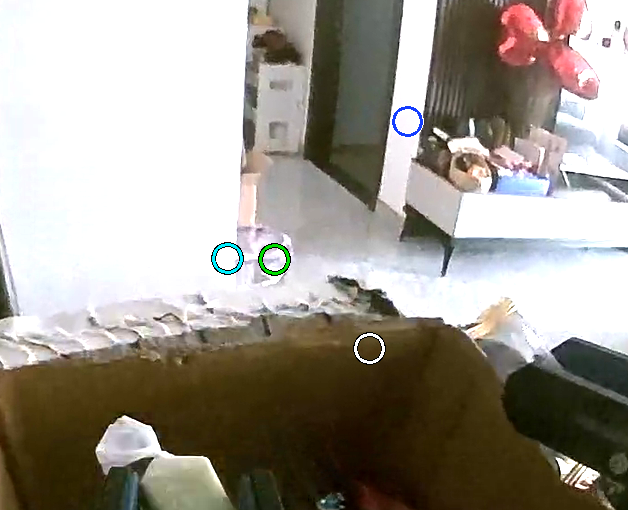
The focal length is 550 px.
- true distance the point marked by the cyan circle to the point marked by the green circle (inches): 10.6
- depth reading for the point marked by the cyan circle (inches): 57.1
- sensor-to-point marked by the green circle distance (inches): 66.9
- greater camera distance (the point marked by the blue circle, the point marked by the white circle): point marked by the blue circle
